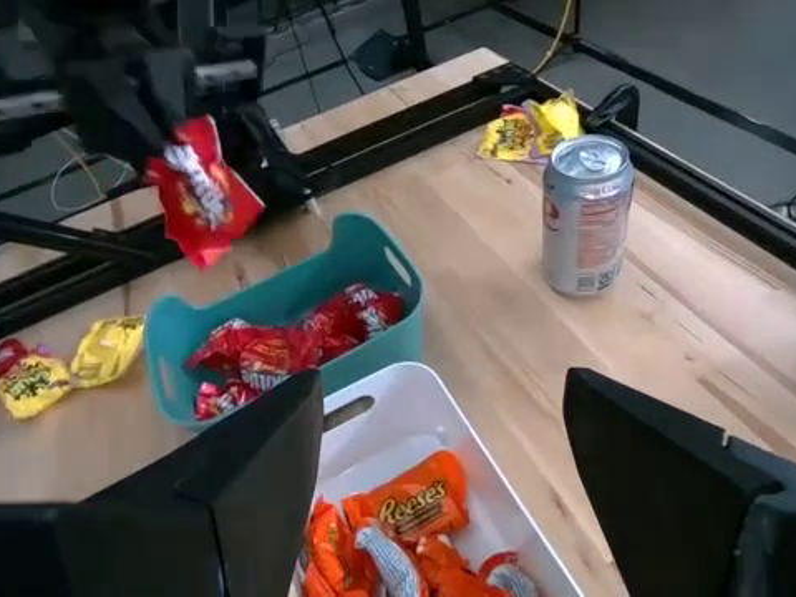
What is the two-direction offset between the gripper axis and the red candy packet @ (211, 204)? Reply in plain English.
You point straight at the red candy packet @ (211, 204) after moving 116 mm to the left and 0 mm up.
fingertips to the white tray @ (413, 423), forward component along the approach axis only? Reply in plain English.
Depth-wise, along the approach, the white tray @ (413, 423) lies in front of the fingers by 229 mm.
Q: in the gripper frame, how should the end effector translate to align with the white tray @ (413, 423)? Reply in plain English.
Relative to where the gripper currently aims, the white tray @ (413, 423) lies 2 mm to the left and 160 mm down.
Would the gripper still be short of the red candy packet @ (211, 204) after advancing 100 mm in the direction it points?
yep
